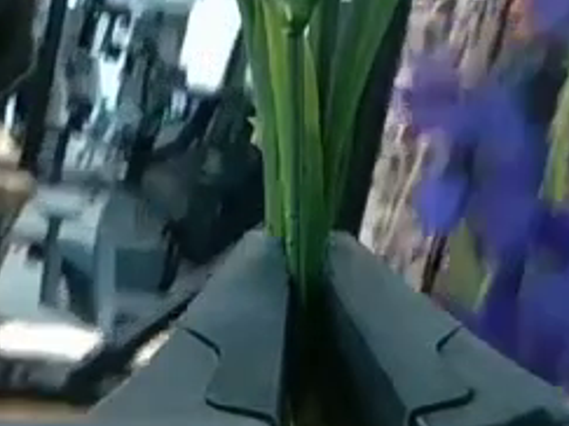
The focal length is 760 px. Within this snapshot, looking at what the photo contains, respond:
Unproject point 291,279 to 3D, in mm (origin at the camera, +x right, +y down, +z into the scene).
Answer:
(1, 8, 89)

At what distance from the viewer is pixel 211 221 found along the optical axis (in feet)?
6.84

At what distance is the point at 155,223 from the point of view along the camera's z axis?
2.08 metres

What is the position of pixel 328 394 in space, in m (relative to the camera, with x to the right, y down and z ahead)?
(0.005, 0.020, 0.088)

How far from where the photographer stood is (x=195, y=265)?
2130mm

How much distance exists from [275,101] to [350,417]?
43mm

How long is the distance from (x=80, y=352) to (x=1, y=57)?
0.30 m

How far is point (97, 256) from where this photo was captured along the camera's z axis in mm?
2130

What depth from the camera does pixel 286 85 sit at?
0.10m

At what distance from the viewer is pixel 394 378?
6.8 cm

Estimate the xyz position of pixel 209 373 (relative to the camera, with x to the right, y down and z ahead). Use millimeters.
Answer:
(-7, 14, 67)

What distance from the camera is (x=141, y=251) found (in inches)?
83.33

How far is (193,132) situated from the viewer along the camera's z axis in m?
2.00

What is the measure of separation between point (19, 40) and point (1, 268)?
0.21 metres

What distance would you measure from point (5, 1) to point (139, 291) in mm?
1566

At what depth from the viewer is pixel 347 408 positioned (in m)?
0.08
